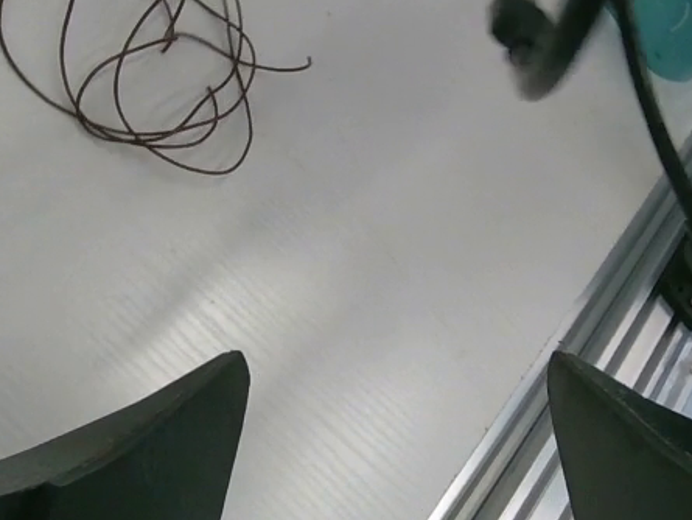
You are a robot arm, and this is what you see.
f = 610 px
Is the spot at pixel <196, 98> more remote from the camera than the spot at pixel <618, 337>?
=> no
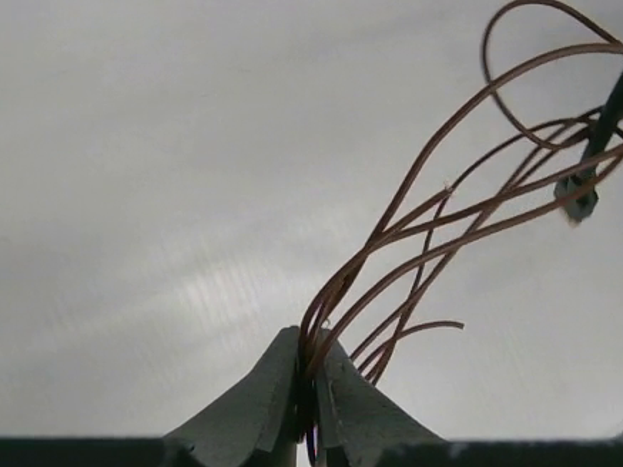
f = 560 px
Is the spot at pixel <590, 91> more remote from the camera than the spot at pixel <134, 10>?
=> yes
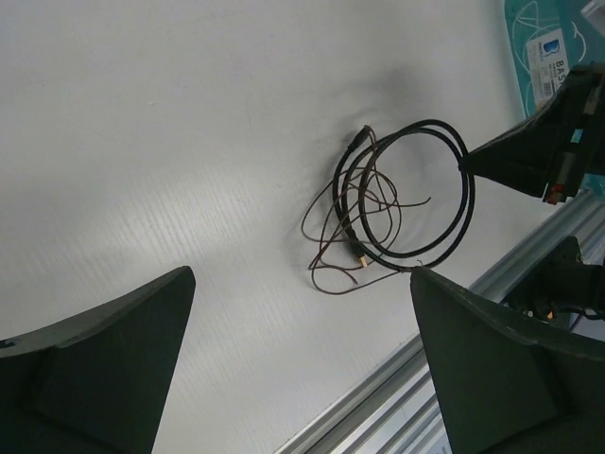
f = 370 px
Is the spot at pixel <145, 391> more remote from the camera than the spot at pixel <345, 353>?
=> no
